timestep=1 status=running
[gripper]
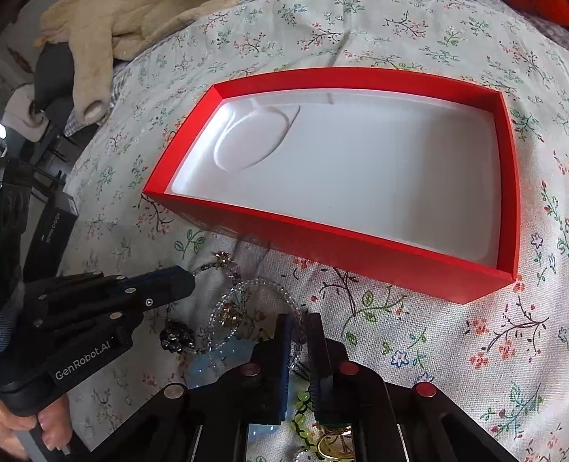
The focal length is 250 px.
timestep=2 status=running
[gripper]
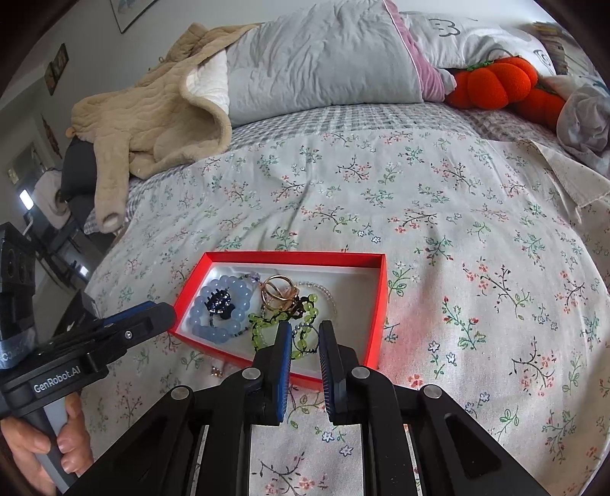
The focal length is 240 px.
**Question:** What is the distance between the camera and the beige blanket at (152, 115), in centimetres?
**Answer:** I'd estimate 64.5 centimetres.

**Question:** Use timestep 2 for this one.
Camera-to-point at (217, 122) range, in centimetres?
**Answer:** The point at (217, 122) sits about 44.8 centimetres away.

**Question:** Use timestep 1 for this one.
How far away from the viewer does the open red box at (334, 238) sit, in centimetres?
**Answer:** Depth: 8.0 centimetres.

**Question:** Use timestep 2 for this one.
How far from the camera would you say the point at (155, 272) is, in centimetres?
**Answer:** Somewhere near 32.4 centimetres.

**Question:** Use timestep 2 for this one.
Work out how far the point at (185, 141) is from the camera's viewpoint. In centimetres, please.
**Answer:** Estimated at 63.4 centimetres.

